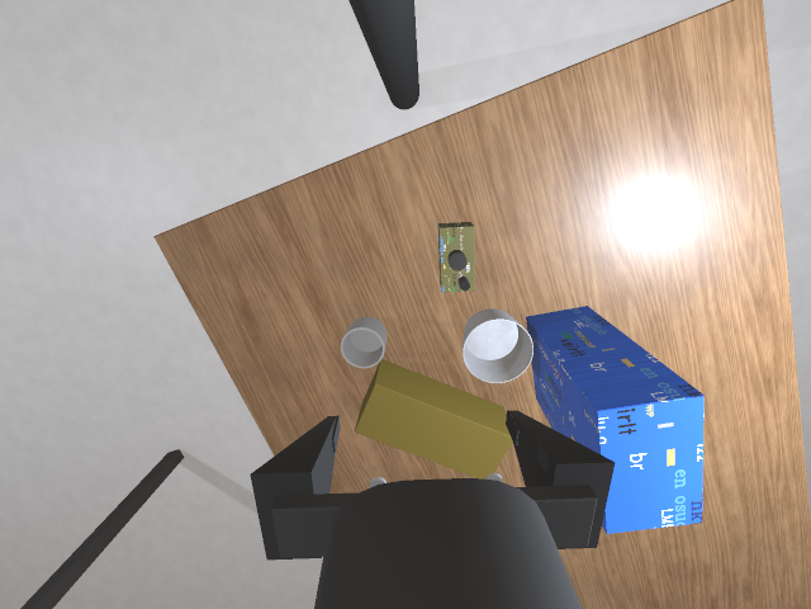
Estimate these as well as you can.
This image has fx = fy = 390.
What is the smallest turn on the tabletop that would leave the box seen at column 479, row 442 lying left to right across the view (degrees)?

Roughly 22°.

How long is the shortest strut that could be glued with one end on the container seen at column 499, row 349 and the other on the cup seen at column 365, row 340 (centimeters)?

Roughly 10.7cm.

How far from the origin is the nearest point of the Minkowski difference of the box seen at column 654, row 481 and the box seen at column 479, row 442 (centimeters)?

Roughly 5.1cm.

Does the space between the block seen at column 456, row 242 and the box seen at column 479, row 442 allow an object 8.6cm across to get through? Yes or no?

Yes.

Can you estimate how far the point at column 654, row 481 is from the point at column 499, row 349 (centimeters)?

Roughly 26.0cm.

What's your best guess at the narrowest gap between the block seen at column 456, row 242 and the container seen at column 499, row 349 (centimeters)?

Roughly 4.2cm.

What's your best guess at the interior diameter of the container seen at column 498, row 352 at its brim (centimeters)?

Roughly 9.1cm.

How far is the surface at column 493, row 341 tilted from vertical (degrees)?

Roughly 90°.

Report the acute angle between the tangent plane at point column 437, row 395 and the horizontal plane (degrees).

Roughly 90°.

